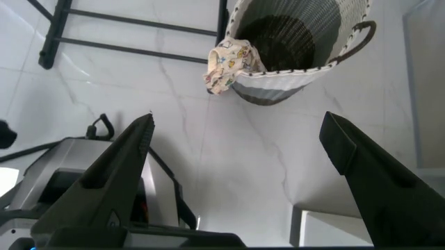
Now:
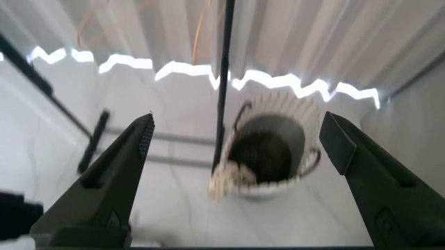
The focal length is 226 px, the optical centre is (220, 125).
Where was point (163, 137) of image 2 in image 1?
[149, 24]
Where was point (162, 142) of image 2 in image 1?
[148, 30]
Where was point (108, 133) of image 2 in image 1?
[75, 15]
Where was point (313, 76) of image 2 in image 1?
out of view
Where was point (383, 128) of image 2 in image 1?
[438, 18]
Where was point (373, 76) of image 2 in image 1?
out of view
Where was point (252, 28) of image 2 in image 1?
out of view
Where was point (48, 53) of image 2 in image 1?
out of view
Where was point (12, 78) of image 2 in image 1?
out of view
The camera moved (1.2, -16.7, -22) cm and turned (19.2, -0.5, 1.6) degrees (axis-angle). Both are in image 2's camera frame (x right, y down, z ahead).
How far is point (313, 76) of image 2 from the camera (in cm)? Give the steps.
Match in image 1: out of view, so can't triangulate
Depth by eye ≈ 147.3 cm
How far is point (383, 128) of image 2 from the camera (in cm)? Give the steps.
Match in image 1: (438, 18)
Lens distortion: small
Without the rotation = (438, 18) rotated by (-19.2, 0.5, -1.6) degrees = (419, 95)
Parallax in x = 419 − 383 = 36 px
Pixels from centre = 419 − 220 = 199 px
Depth = (focal length × move right − pixels from centre × move ahead) / parallax = (226 × 1.2 − 199 × (-22)) / 36 = (271.2 − (-4378)) / 36 = 4649.2 / 36 = 129.1 cm
